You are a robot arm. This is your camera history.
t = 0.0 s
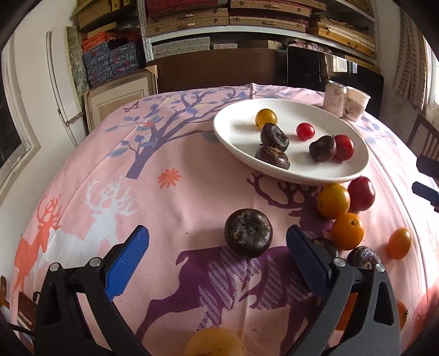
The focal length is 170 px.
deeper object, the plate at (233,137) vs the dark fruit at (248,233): the plate
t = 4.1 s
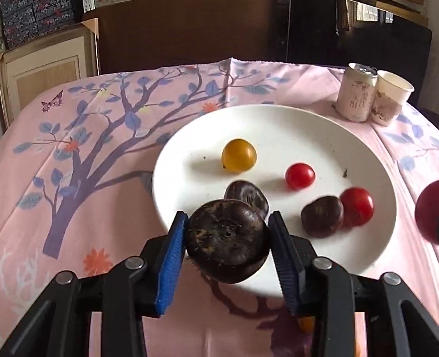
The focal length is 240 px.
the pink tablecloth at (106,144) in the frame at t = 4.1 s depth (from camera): 30.6 centimetres
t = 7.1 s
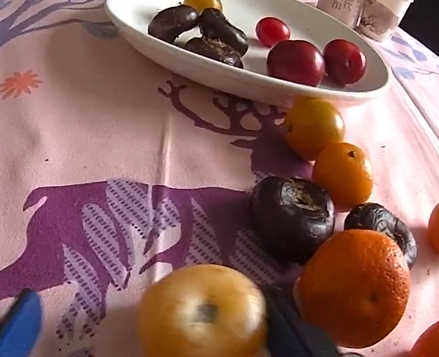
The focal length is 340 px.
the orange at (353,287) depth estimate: 11.0 centimetres
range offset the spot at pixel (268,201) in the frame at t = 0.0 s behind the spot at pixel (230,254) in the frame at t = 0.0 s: 3.7 centimetres
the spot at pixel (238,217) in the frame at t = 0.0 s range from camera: 12.9 centimetres
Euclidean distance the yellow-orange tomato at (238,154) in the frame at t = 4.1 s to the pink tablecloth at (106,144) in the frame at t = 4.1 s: 18.9 centimetres
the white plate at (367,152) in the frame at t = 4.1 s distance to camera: 25.5 centimetres
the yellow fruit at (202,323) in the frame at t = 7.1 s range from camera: 9.3 centimetres
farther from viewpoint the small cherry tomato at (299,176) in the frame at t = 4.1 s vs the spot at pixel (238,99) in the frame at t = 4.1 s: the spot at pixel (238,99) in the frame at t = 4.1 s
